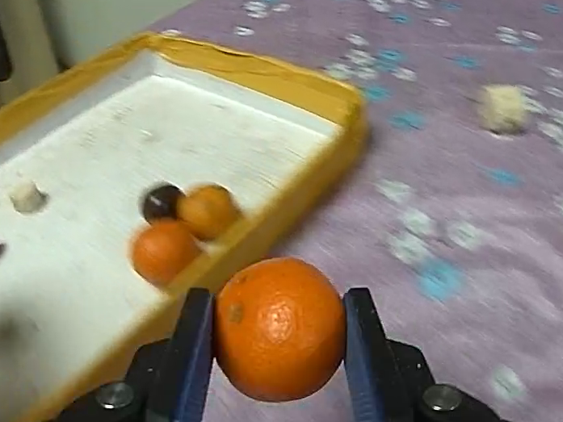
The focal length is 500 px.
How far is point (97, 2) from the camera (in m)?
1.80
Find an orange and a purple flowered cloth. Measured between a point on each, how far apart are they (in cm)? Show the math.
Orange: at (279, 330), depth ~ 9.9 cm
Purple flowered cloth: at (523, 213), depth ~ 26.8 cm
Difference across the image ~ 14.7 cm
Depth difference = 26.8 - 9.9 = 16.9 cm
Straight-line distance = sqrt(difference across the image**2 + depth difference**2) = sqrt(14.7**2 + 16.9**2) = 22.4 cm
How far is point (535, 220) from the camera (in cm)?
26.3
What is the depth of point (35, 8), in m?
1.71
